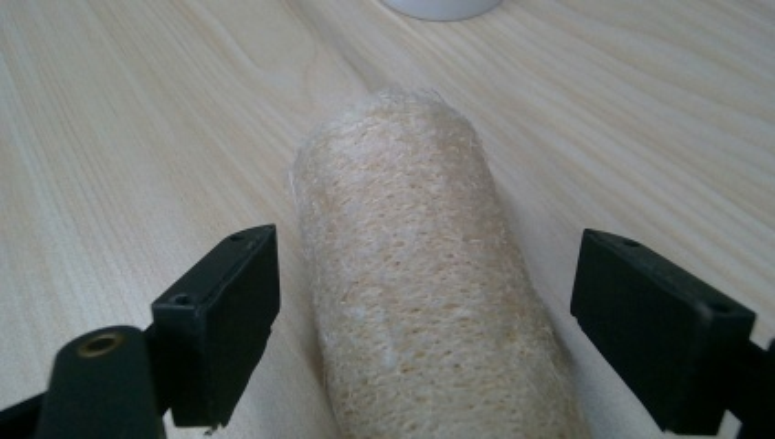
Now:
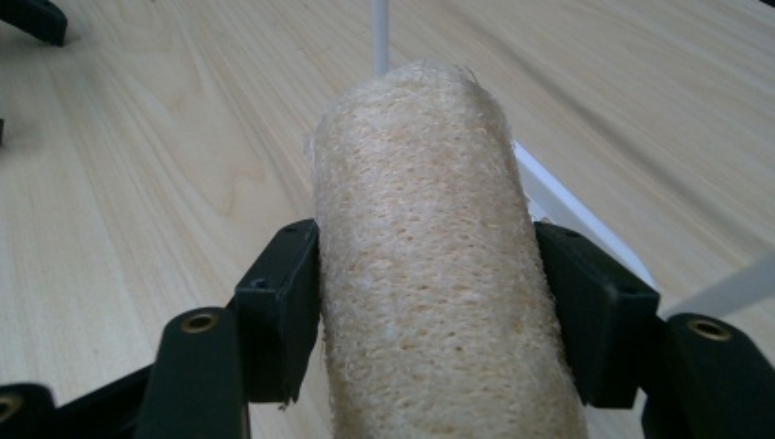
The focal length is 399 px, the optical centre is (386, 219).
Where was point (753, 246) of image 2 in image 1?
out of view
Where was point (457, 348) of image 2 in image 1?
moved
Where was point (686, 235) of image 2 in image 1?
out of view
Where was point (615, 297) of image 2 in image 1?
on the gripper
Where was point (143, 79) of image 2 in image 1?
out of view
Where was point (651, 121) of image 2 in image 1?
out of view
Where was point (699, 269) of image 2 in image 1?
out of view
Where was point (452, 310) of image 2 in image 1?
moved
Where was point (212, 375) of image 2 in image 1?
on the gripper
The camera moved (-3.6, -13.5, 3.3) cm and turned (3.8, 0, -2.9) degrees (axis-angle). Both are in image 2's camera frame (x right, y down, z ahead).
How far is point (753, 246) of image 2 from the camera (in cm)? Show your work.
In image 1: out of view, so can't triangulate
Depth by eye: about 17.4 cm
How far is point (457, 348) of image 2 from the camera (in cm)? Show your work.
In image 1: it moved, so can't triangulate
Depth by eye: about 5.4 cm
